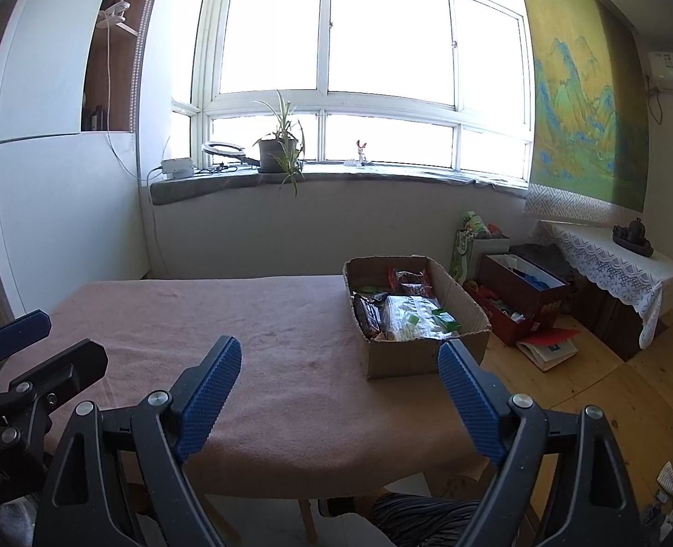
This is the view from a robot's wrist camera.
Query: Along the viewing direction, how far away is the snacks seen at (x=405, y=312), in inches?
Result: 15.2 in.
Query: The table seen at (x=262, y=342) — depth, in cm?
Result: 40.2 cm.
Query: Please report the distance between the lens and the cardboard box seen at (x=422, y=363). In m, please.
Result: 0.323 m.
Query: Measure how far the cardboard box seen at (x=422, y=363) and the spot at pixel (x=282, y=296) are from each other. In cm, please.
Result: 29.9 cm.
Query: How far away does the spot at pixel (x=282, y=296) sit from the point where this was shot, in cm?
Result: 53.1 cm.
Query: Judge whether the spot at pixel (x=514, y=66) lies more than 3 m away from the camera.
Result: No.
